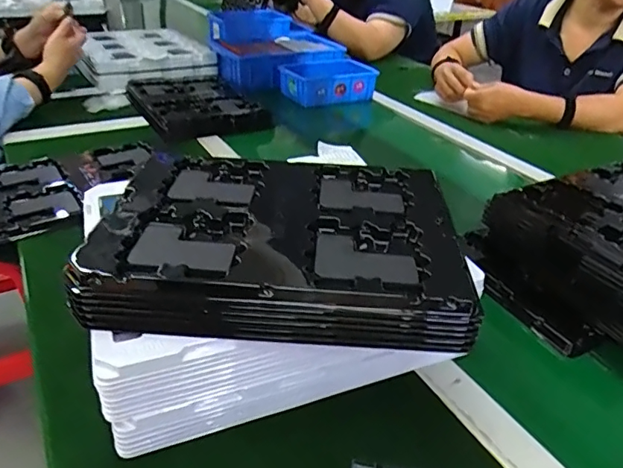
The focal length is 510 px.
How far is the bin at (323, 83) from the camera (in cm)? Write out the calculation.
Edge pixels: (279, 86), (378, 75)
Actual span ≈ 24.0 cm
Span in the image = √((378 − 279)² + (86 − 75)²) = 100 px
Depth = focal length × actual span ÷ span in the image = 510 × 24.0 ÷ 100 = 122.4 cm
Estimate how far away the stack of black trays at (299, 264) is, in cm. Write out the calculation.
Edge pixels: (63, 270), (478, 296)
Actual span ≈ 37.2 cm
Span in the image = √((478 − 63)² + (296 − 270)²) = 416 px
Depth = focal length × actual span ÷ span in the image = 510 × 37.2 ÷ 416 = 45.6 cm
